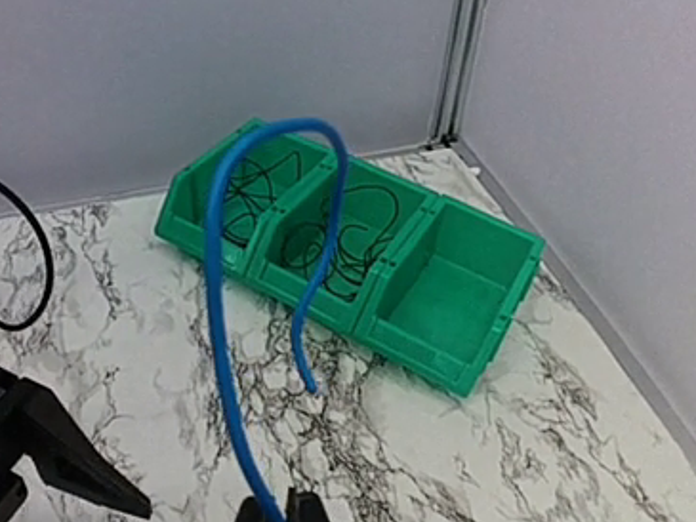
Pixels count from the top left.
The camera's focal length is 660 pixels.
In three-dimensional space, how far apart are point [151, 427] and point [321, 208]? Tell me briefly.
Looks like 290 mm.
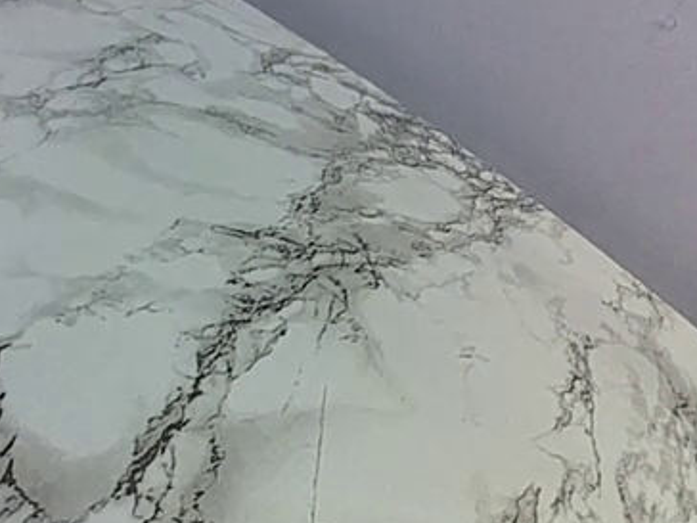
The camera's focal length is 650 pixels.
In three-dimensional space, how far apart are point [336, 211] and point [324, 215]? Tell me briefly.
Looks like 9 mm.
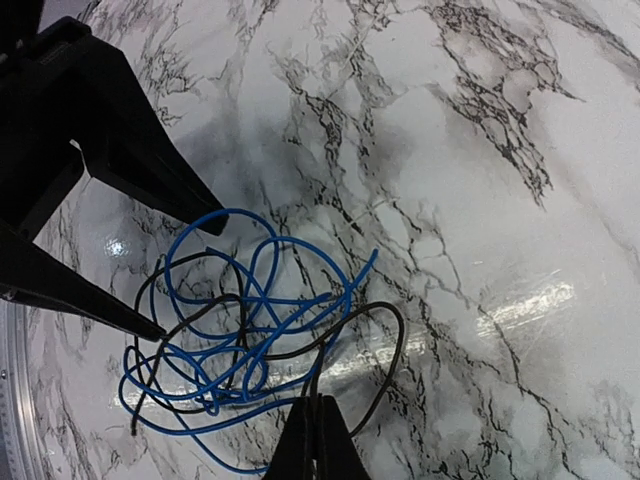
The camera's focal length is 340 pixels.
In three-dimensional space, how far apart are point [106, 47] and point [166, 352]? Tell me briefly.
Looks like 142 mm.
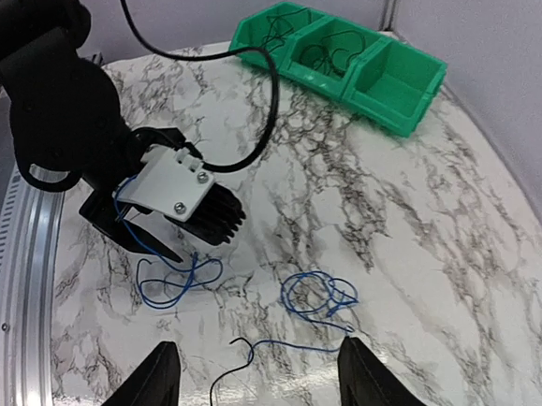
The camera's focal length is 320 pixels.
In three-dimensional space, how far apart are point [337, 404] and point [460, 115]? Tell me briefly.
Looks like 522 mm.
